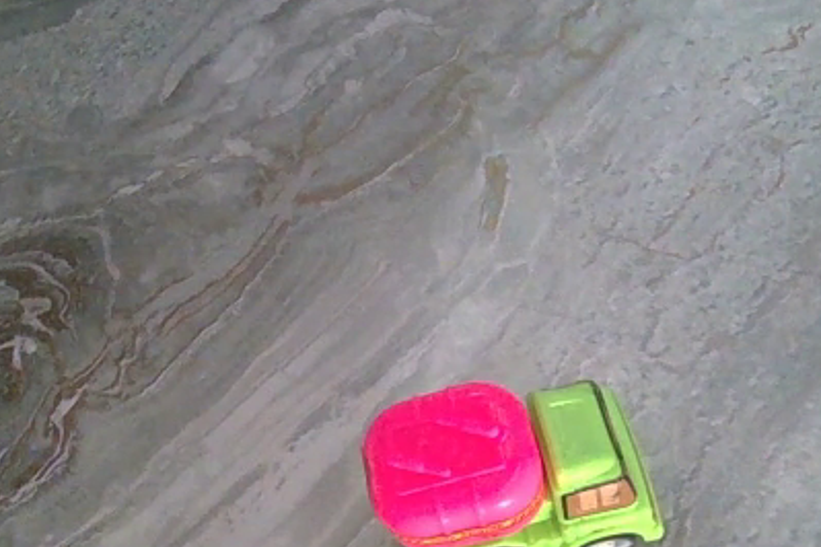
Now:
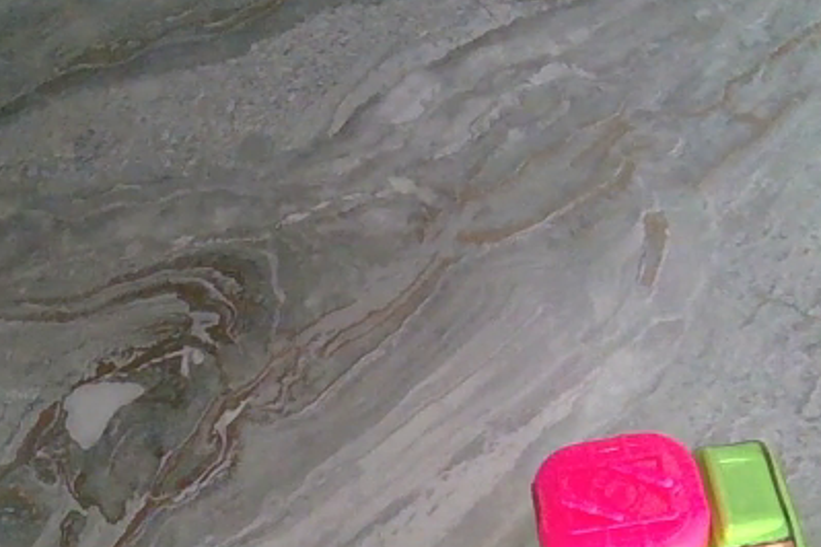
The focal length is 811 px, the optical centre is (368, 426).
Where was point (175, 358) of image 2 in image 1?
[6, 350]
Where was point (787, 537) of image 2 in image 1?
[620, 476]
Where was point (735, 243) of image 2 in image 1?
[575, 182]
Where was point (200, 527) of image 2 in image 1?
[39, 526]
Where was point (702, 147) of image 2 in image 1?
[540, 86]
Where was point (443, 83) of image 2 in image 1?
[276, 37]
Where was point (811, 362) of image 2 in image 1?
[654, 297]
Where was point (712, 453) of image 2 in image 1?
[542, 397]
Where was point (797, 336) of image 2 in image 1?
[639, 271]
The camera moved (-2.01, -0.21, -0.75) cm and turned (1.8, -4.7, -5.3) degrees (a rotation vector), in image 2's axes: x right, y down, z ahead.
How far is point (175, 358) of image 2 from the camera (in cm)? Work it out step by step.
In image 1: (6, 350)
Lens distortion: small
With the camera's turn undone = (6, 350) rotated by (-1.8, 4.7, 5.3) degrees = (91, 349)
Disparity in x = 91 - 175 = -84 px
Pixels from centre = 91 - 368 = -277 px
Depth = (focal length * move right - pixels from centre * move ahead) / disparity = (811 * (-2.01) - (-277) * (-0.75)) / (-84) = (-1630.11 - 207.75) / (-84) = -1837.86 / (-84) = 21.9 cm
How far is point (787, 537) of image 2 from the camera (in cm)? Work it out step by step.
In image 1: (620, 476)
Lens distortion: small
With the camera's turn undone = (620, 476) rotated by (-1.8, 4.7, 5.3) degrees = (689, 530)
Disparity in x = 689 - 787 = -98 px
Pixels from centre = 689 - 368 = 321 px
Depth = (focal length * move right - pixels from centre * move ahead) / disparity = (811 * (-2.01) - 321 * (-0.75)) / (-98) = (-1630.11 - (-240.75)) / (-98) = -1389.36 / (-98) = 14.2 cm
